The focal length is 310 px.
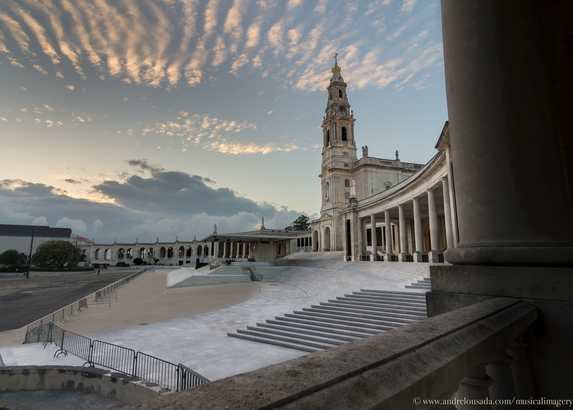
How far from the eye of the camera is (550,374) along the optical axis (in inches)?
106

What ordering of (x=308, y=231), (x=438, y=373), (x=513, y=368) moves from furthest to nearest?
(x=308, y=231) > (x=513, y=368) > (x=438, y=373)

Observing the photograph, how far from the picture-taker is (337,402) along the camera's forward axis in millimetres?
1062

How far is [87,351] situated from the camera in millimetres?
10891

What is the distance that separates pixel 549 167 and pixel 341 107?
61907mm

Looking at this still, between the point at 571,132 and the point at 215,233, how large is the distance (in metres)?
50.9

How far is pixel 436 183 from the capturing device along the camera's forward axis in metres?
21.0

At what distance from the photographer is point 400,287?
15273 millimetres

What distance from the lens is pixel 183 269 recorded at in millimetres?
54312

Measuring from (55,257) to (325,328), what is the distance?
85631 millimetres

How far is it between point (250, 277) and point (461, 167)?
3633cm

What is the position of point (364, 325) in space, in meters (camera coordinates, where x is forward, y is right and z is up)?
(10.93, 2.78, -4.30)

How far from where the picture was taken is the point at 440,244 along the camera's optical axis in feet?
115

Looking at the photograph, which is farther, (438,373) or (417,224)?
(417,224)

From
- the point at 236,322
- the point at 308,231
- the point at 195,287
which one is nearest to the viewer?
the point at 236,322

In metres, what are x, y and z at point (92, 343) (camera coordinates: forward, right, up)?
(10.55, -6.72, -4.79)

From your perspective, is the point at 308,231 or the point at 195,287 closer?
the point at 195,287

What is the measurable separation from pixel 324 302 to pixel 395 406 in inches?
543

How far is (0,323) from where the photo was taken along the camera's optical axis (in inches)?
672

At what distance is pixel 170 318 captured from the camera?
16.1m

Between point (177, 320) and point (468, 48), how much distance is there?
634 inches

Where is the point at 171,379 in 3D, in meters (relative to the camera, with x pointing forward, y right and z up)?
(8.27, -3.10, -4.71)
